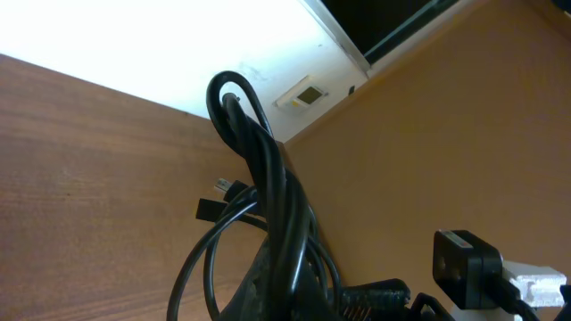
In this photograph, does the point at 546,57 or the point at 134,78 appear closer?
the point at 134,78

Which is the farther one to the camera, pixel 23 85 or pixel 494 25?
pixel 494 25

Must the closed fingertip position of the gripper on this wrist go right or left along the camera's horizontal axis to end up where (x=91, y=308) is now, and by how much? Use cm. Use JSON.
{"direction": "left", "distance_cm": 23.9}

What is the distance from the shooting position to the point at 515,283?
18.8 centimetres

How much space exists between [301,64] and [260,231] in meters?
0.426

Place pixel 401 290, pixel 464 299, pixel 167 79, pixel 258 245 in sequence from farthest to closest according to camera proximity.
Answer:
1. pixel 258 245
2. pixel 167 79
3. pixel 401 290
4. pixel 464 299

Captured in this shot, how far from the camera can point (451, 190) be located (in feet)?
2.563

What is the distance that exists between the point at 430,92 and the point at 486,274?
76.2cm

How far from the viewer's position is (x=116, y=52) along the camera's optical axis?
507 mm

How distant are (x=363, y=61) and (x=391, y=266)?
620mm

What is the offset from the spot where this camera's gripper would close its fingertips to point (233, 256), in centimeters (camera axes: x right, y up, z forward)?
(-10.5, -15.8, 48.6)

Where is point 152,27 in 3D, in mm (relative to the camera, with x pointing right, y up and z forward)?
(-231, 230, 495)

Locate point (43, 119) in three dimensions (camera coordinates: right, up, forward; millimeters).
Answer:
(-366, 62, 432)

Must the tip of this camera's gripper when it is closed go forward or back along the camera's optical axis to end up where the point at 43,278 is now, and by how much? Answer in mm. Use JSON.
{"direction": "forward", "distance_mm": 237}

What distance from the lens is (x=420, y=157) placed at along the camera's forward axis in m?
0.836

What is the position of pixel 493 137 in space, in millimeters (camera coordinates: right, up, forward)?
(538, 60, 743)

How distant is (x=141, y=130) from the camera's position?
0.573m

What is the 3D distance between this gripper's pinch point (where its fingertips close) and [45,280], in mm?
382

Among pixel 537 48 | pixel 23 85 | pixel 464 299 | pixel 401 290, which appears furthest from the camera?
pixel 537 48

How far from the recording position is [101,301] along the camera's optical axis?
1.197ft

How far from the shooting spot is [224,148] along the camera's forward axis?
0.767 m

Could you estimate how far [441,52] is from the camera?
839mm

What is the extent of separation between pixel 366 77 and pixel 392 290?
79.8 centimetres

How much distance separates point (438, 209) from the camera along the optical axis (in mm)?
793

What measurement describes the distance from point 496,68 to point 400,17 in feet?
0.955

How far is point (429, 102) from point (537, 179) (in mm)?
321

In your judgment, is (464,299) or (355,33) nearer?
(464,299)
